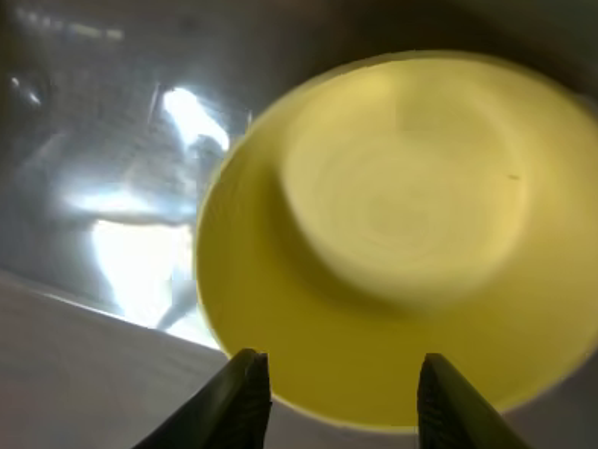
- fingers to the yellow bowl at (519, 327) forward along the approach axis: 6.7 centimeters
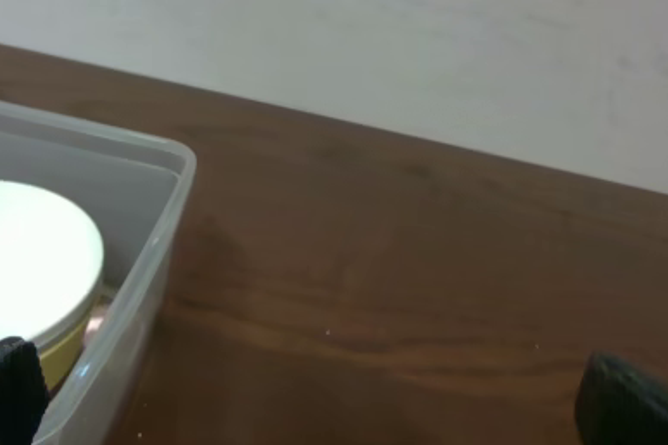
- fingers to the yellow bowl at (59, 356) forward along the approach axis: 10.4 centimeters
